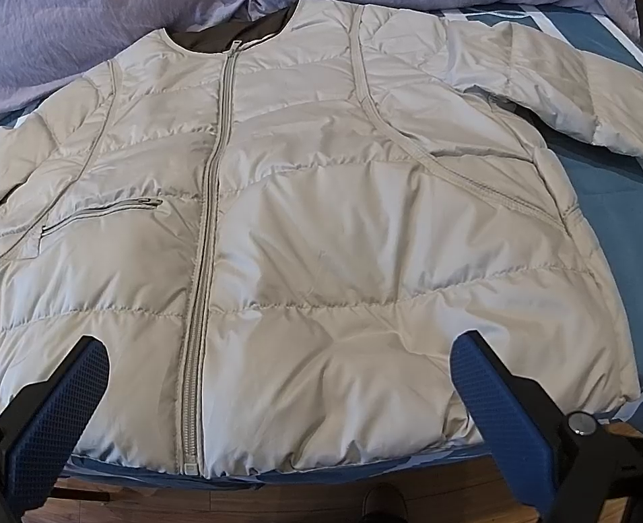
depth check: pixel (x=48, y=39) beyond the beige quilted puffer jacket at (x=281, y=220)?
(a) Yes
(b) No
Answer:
(a) Yes
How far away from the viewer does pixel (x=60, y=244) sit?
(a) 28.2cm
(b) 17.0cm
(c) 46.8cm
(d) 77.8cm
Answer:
(a) 28.2cm
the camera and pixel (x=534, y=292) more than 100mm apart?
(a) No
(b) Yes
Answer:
(b) Yes
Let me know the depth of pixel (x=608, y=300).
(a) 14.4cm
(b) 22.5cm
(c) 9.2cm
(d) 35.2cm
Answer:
(b) 22.5cm
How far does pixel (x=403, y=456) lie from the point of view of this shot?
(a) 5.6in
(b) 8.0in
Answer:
(b) 8.0in
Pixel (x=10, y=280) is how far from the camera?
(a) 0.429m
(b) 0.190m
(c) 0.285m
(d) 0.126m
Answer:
(c) 0.285m
